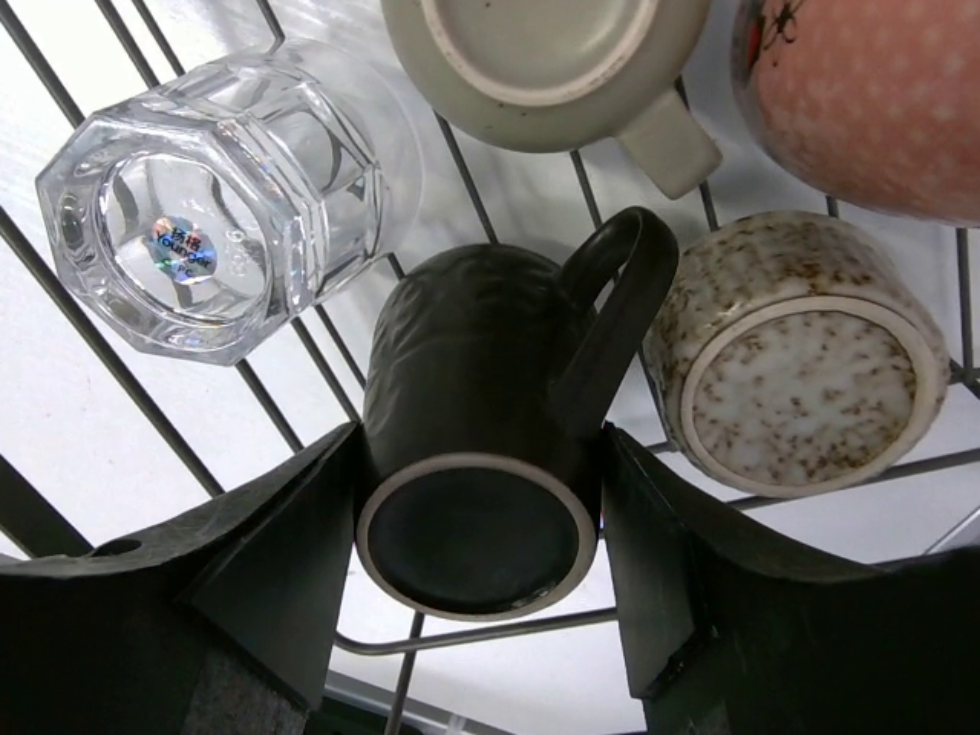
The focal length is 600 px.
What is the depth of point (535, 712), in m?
0.34
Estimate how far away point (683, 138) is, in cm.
11.3
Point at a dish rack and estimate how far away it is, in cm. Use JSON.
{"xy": [39, 529], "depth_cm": 12.4}
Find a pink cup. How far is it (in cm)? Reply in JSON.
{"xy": [859, 91], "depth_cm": 9.0}
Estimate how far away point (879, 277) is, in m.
0.13
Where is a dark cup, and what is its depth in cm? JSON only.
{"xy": [498, 368], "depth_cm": 12.4}
